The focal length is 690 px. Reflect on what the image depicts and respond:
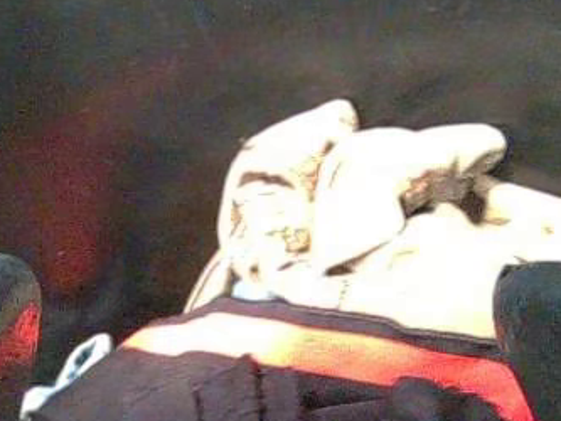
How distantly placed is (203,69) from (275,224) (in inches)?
2.53

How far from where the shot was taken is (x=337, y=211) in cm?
25.2

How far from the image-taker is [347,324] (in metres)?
0.226

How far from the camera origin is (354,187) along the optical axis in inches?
9.91

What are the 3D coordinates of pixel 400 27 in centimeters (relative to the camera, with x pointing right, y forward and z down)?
(4.1, 24.2, -6.2)

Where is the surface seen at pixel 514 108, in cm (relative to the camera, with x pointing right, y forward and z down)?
(8.2, 25.3, -3.6)

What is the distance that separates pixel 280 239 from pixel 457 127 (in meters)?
0.077

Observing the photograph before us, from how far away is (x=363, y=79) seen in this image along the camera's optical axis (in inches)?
10.35

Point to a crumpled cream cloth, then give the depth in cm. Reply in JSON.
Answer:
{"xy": [390, 219], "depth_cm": 24.7}

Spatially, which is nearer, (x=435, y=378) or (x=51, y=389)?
(x=435, y=378)

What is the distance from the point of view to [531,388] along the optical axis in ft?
0.322

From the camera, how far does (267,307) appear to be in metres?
0.236

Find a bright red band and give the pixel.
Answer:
[341, 357]

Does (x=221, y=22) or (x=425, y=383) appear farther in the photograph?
(x=221, y=22)

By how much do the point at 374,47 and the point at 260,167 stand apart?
0.059 metres

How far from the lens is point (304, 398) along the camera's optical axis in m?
0.218

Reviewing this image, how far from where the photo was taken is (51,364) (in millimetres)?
301

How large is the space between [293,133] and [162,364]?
9.9cm
